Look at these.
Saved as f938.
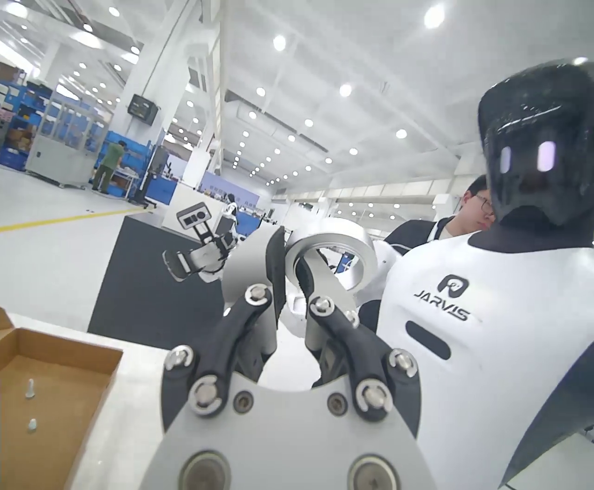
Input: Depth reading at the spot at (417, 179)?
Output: About 6.87 m
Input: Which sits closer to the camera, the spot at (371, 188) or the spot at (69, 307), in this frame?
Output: The spot at (69, 307)
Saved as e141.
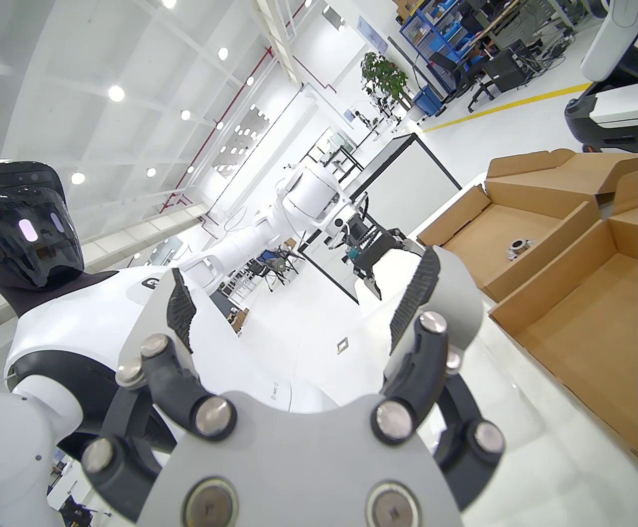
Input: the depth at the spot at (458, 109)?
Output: About 3.67 m
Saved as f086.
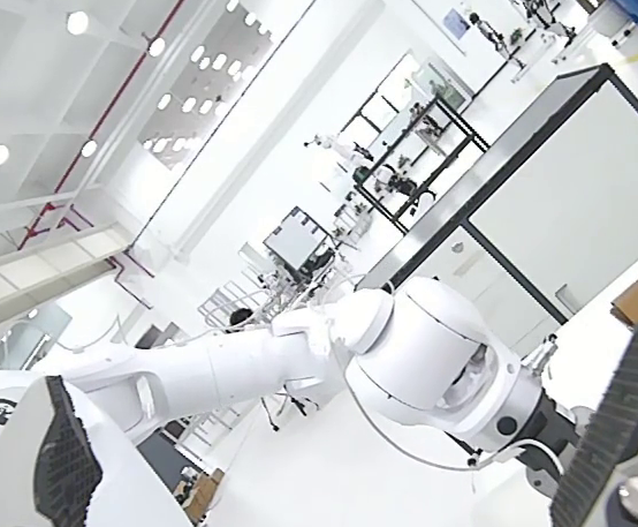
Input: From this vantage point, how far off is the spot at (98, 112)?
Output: About 5.96 m
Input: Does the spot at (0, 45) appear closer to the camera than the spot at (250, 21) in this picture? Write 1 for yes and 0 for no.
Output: 1
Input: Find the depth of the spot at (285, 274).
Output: About 5.38 m
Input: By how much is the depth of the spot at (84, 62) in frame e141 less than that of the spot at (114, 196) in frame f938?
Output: 2.97 m
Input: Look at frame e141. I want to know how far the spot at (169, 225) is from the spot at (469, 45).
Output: About 6.46 m
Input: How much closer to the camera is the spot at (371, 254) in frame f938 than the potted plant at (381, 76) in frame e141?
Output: 3.63 m
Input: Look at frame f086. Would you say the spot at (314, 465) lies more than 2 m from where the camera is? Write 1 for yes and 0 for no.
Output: 1
